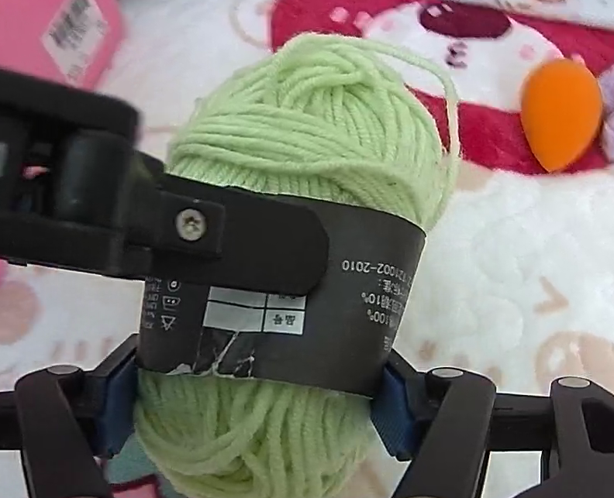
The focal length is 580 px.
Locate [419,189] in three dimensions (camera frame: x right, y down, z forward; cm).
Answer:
(2.4, -1.3, 12.2)

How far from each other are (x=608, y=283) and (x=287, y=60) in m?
0.168

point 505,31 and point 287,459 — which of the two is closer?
point 287,459

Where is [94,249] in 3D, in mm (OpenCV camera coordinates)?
(-24, 0, 62)

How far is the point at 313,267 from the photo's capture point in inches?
4.18

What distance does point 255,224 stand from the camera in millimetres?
97

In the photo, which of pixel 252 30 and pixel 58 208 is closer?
pixel 58 208

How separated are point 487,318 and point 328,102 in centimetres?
12.8

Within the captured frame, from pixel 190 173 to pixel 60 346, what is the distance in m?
0.160

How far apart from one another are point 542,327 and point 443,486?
16.6cm

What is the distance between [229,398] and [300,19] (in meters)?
0.262

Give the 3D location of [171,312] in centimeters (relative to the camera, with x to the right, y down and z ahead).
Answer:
(-2.6, 1.2, 10.8)

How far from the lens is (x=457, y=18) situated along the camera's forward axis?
301mm

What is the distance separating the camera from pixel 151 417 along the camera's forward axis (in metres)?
0.116

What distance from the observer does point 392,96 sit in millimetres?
127

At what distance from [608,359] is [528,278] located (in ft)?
0.156

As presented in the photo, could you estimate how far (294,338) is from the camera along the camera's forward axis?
107 millimetres

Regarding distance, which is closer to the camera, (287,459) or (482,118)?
(287,459)

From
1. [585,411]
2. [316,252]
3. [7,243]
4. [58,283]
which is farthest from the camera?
[58,283]

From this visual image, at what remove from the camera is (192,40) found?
32.2 centimetres

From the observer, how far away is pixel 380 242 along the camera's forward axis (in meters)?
0.111

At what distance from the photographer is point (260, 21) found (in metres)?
0.321

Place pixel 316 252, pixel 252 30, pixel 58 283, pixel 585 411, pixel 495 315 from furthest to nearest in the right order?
pixel 252 30
pixel 58 283
pixel 495 315
pixel 316 252
pixel 585 411
